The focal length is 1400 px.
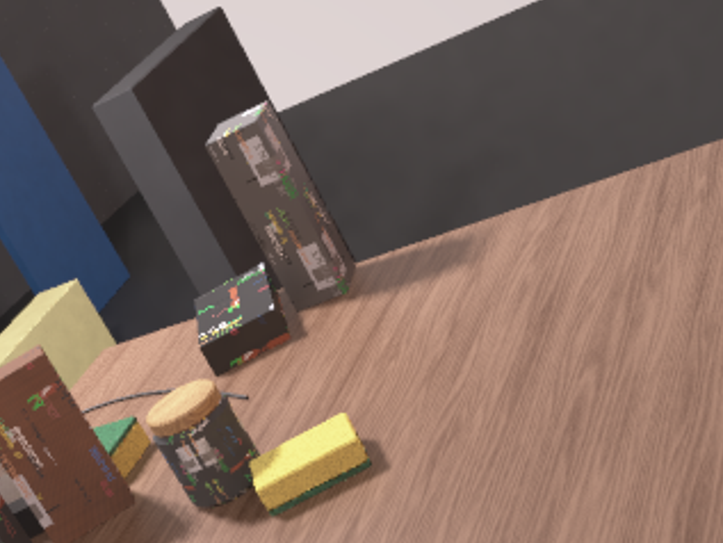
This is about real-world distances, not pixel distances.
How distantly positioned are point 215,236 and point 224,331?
1394 millimetres

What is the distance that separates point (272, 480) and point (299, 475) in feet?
0.08

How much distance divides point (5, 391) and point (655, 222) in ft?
2.04

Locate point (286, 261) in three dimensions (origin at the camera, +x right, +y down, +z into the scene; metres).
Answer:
(-0.084, -0.012, 1.567)

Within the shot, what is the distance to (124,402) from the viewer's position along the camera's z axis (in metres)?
1.60

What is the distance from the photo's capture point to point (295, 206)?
5.048 feet

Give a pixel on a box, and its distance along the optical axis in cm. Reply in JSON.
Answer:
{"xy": [281, 206], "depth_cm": 154.1}

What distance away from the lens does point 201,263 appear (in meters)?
2.94

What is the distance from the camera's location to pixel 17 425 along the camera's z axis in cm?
127.5

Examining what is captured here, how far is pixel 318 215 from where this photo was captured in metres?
1.58

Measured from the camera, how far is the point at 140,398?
1.58 m

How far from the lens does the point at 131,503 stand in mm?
1325

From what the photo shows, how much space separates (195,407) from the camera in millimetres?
1206

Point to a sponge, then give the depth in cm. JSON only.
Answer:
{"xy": [309, 464], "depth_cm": 116.4}

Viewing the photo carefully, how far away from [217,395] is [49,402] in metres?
0.17

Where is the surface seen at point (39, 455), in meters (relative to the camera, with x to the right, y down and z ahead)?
(-0.302, 0.172, 1.287)
